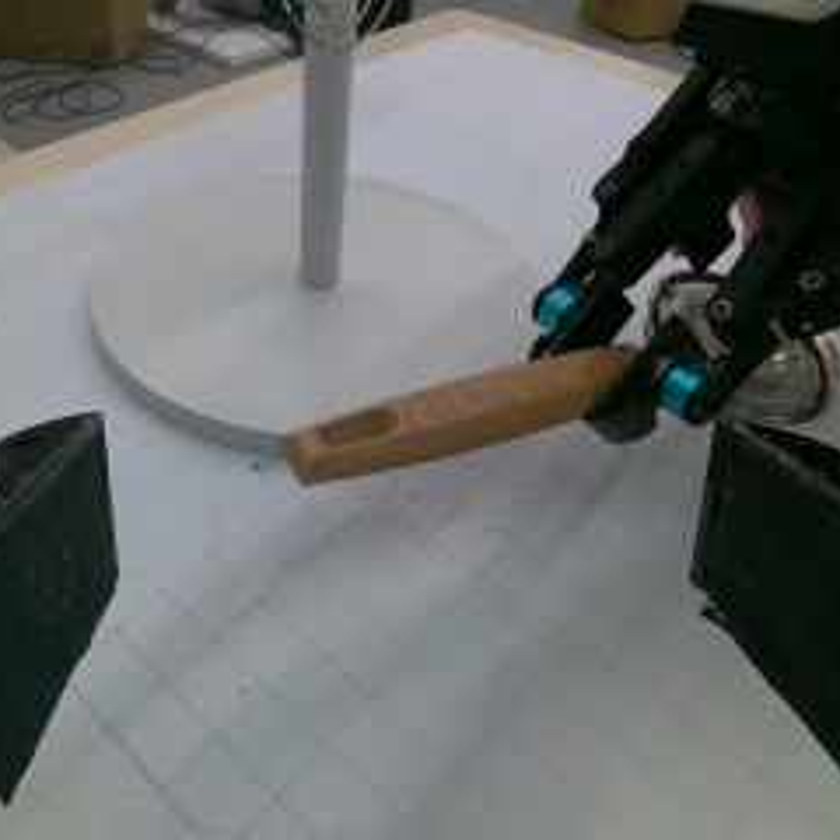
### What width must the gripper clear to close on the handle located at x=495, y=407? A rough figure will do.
About 19 mm.

